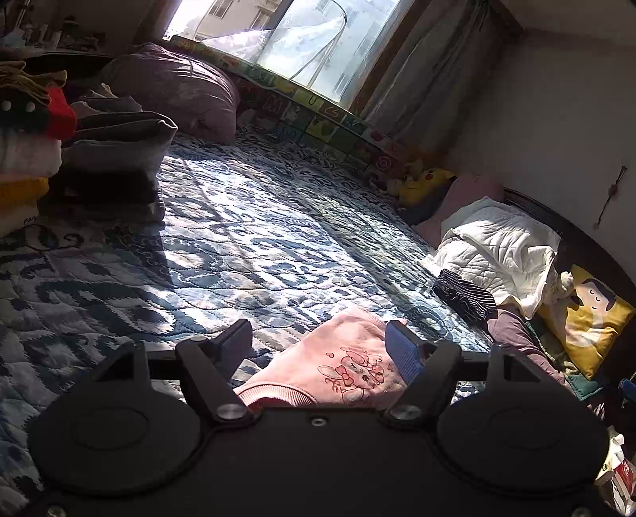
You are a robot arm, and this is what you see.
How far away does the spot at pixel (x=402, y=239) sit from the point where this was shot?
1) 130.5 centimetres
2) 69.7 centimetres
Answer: 1) 130.5 centimetres
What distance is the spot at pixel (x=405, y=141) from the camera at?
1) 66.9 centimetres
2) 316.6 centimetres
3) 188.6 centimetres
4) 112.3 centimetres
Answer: 3) 188.6 centimetres
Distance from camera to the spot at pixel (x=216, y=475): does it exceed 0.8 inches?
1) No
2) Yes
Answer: 2) Yes
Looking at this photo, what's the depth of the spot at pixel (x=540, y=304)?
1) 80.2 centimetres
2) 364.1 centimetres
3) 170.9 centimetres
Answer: 1) 80.2 centimetres
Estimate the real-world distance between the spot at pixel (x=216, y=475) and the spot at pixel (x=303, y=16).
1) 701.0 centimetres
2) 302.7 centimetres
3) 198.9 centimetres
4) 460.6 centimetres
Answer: 3) 198.9 centimetres
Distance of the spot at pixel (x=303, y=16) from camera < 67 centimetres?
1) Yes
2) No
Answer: 2) No
